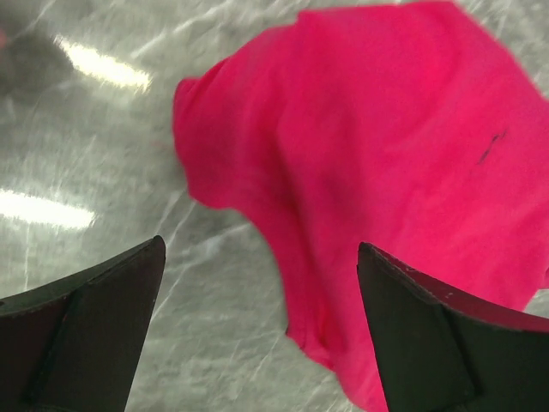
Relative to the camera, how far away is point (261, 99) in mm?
212

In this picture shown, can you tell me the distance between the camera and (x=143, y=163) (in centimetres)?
21.2

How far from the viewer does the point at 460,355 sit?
68 millimetres

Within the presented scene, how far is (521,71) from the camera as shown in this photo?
0.285 meters

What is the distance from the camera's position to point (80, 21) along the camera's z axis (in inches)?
7.17

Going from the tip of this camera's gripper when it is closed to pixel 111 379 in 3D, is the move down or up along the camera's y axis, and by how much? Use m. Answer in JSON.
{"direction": "down", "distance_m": 0.036}

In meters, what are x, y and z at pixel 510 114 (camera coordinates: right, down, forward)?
(0.207, -0.081, 0.289)

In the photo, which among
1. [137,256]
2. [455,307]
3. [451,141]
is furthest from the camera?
[451,141]

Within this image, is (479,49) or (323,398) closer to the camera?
(479,49)

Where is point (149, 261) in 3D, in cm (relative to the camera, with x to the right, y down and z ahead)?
(-4.9, 2.1, 13.2)

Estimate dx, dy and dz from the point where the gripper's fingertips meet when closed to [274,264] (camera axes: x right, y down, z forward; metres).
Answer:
(0.007, 0.027, 0.115)

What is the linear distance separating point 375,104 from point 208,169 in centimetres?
12.6

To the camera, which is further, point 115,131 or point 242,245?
point 242,245

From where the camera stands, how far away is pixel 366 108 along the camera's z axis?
23.4 centimetres

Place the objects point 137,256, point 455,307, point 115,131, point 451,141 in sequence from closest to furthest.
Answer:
point 455,307
point 137,256
point 115,131
point 451,141

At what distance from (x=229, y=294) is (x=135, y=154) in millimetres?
123

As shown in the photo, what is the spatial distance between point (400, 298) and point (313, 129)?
0.499 feet

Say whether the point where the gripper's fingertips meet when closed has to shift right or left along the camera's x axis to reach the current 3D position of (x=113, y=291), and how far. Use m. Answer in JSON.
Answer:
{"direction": "left", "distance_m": 0.044}

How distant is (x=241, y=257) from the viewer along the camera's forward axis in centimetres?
25.3

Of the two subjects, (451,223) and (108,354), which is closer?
(108,354)

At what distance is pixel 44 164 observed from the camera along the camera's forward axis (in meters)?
0.193

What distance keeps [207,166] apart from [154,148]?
3.5 cm

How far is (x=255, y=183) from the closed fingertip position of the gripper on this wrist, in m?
0.091

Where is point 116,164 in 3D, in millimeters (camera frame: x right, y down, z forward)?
(-97, -27, 207)

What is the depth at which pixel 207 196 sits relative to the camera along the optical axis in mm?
227

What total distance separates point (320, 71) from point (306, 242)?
12.1 cm

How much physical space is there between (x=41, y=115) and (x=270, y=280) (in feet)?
0.612
